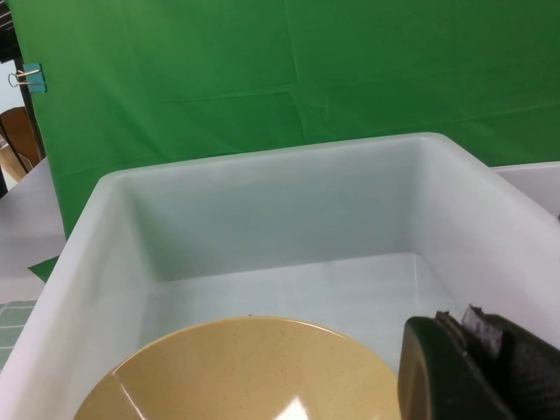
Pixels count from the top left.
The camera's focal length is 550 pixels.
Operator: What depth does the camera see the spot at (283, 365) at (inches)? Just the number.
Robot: 17.2
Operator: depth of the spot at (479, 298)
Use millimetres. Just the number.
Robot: 538
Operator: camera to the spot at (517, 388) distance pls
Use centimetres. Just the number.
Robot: 9.5
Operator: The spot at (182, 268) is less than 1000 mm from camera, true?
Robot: Yes.
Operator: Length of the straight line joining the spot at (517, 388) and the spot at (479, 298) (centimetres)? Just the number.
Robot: 47.1
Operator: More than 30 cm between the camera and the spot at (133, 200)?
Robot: Yes.
